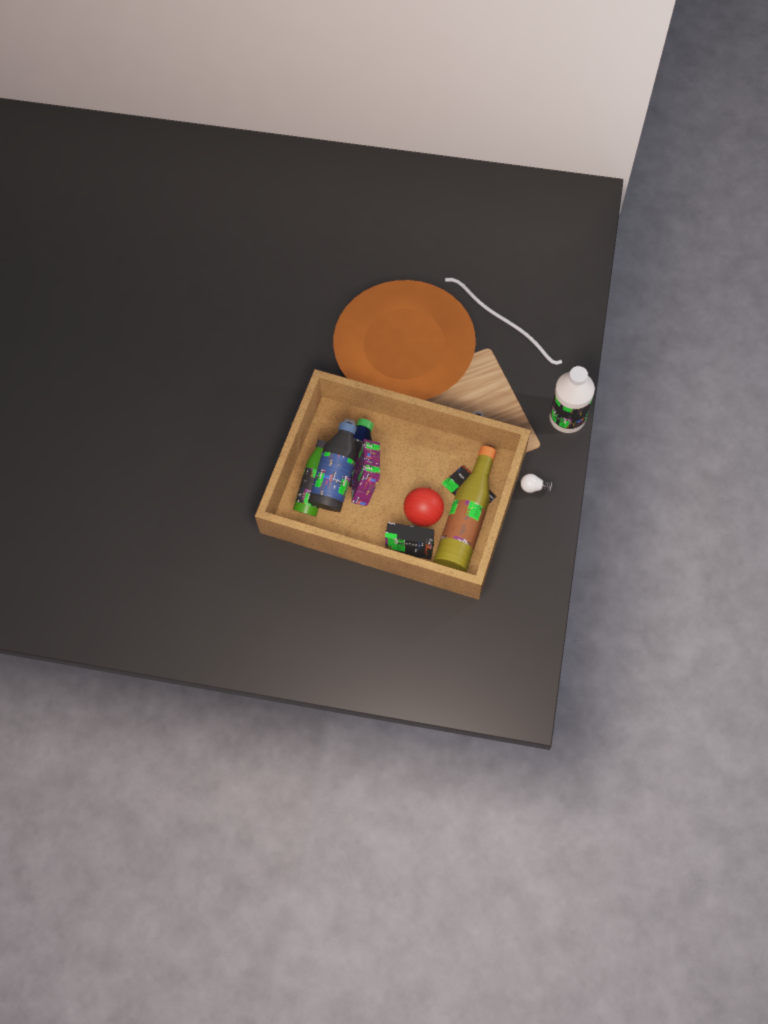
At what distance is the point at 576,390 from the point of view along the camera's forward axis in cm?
199.5

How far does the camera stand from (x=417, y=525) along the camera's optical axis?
2.042 metres

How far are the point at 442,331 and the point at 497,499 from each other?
0.357 metres

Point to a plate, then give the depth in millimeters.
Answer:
(405, 339), 2189 millimeters

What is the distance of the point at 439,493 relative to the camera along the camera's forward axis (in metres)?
2.065

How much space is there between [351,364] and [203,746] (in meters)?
1.019

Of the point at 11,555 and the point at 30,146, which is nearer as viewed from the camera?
the point at 11,555

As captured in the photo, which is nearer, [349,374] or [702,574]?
[349,374]

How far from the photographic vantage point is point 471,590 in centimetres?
195.9

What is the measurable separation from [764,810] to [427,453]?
1.187 m

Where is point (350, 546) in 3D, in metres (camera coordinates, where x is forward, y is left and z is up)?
(1.958, 0.056, -0.058)

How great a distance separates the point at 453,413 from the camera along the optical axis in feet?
6.712

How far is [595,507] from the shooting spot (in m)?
2.877

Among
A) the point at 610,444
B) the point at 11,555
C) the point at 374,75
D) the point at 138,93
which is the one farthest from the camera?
the point at 610,444

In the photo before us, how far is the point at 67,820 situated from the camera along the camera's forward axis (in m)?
2.611

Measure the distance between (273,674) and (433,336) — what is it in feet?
2.315

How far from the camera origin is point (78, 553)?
6.695 feet

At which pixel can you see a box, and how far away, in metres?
(410,540), 1.951 metres

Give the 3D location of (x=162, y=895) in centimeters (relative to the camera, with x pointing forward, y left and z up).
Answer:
(254.3, 48.3, -83.7)
